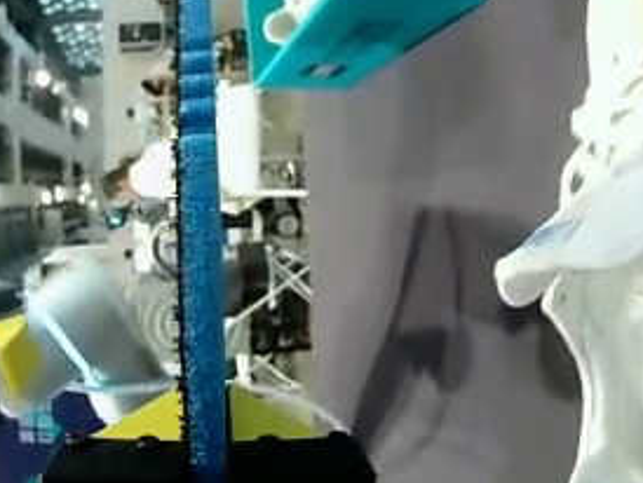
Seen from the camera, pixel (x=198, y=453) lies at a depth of 7.8 centimeters.
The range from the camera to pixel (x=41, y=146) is 634.5 centimeters.
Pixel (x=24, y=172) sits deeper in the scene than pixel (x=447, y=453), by 572.6 centimeters.
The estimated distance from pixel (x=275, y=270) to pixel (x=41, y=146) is 535.3 centimeters.
